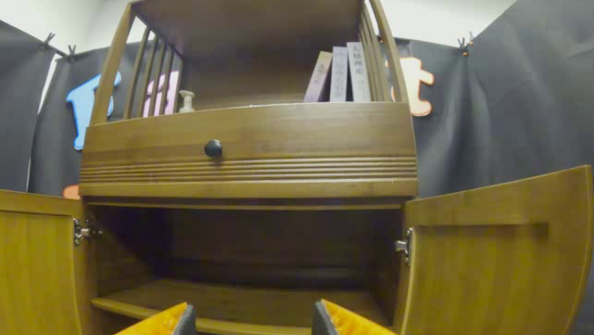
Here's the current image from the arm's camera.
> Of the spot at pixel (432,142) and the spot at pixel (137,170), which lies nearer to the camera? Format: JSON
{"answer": "spot at pixel (137,170)"}
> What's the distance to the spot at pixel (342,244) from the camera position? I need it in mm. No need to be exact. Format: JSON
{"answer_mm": 712}
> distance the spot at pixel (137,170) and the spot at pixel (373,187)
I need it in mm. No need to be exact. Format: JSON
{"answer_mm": 352}
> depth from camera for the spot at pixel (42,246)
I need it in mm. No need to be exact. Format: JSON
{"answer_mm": 306}
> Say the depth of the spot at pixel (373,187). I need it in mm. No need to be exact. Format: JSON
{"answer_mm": 379}
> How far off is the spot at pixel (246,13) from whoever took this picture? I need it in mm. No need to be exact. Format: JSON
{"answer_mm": 719}
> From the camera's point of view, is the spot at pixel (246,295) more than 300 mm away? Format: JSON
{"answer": true}
